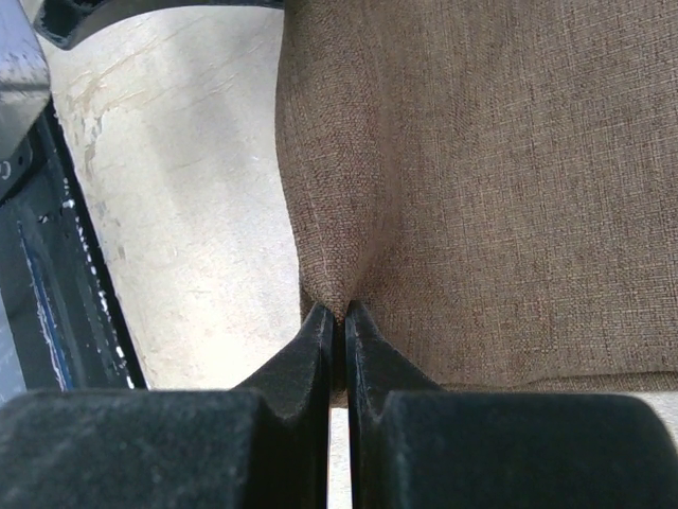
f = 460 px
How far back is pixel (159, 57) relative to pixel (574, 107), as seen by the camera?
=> Around 11.5 centimetres
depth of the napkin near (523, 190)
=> Around 16.6 centimetres
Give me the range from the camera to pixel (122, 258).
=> Around 29.2 centimetres
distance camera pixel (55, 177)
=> Around 32.4 centimetres
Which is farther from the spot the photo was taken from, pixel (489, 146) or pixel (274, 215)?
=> Pixel (274, 215)
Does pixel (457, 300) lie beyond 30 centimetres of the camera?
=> No
